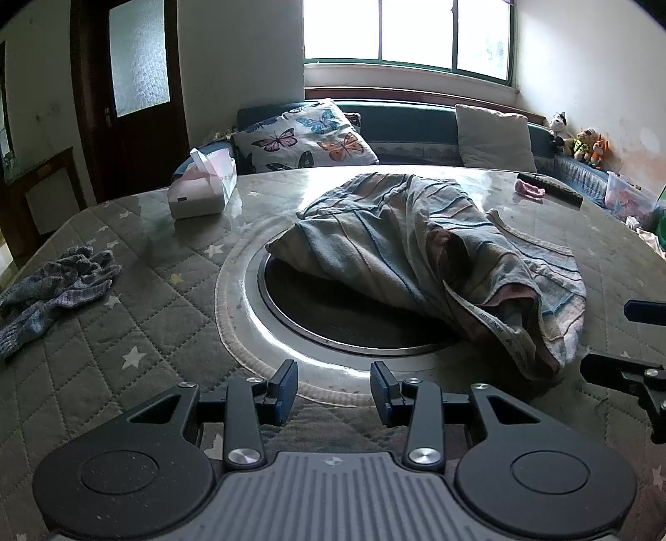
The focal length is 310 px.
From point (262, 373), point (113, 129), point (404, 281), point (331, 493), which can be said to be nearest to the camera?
point (331, 493)

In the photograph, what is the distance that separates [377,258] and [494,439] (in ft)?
0.773

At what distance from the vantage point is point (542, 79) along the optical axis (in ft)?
6.036

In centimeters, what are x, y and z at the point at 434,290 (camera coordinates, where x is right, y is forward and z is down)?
(7.9, 23.5, -0.1)

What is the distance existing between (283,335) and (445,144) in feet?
6.693

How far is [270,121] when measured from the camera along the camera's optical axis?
4.837 feet

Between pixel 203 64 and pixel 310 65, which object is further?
pixel 310 65

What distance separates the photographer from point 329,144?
1.449 metres

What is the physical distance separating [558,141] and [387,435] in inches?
105.53

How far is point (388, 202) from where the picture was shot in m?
0.331

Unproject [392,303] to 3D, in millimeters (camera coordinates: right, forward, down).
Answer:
(49, 259, 10)

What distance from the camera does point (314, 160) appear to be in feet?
4.658

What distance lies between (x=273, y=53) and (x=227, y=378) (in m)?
2.037

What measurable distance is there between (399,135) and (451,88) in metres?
1.176

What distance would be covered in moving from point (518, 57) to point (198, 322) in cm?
359.4

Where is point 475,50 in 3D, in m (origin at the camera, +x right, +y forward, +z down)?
(1.391, 2.093, -2.365)

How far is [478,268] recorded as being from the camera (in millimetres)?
234

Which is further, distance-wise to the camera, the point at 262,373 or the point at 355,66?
the point at 355,66

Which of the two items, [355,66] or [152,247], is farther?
[355,66]

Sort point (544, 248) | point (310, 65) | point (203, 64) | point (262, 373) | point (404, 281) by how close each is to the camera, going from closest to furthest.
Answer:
point (262, 373) → point (404, 281) → point (544, 248) → point (203, 64) → point (310, 65)

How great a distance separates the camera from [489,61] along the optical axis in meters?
2.160

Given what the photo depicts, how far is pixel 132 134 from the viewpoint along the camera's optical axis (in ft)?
5.658

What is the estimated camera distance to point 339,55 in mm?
2105
